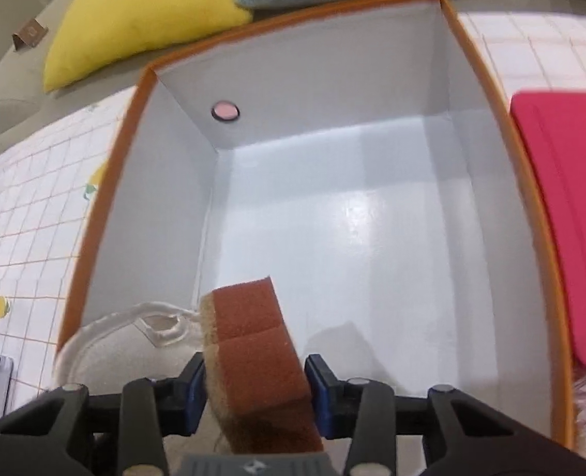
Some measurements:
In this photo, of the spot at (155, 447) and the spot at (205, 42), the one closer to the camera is the spot at (155, 447).
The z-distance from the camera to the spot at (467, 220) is 24.2 centimeters.
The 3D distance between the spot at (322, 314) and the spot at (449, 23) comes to 20.1 centimeters.
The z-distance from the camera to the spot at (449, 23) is 19.1 centimeters.
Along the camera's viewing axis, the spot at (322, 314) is 24.9 centimeters out.
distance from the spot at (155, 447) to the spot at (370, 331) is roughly 19.0 centimeters
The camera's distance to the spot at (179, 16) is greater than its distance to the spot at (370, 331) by 20.0 centimeters.
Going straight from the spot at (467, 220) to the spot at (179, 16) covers 42.7 centimeters.
